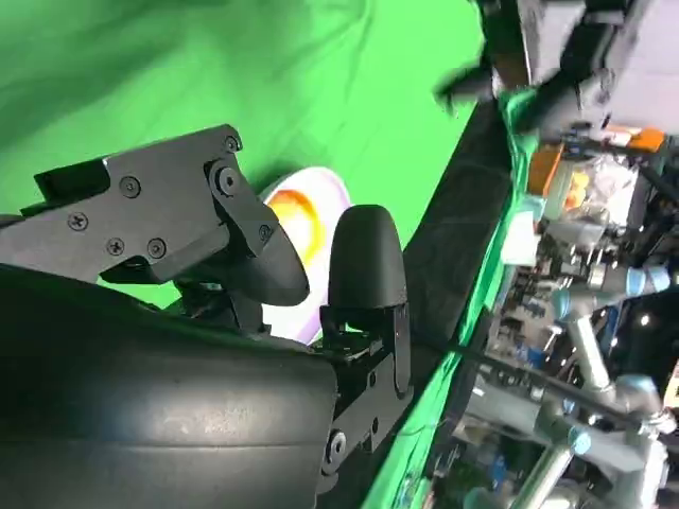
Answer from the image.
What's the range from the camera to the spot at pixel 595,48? 0.218 m
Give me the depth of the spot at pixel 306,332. 0.426 m
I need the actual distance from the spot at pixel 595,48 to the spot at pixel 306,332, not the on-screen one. 0.330 m
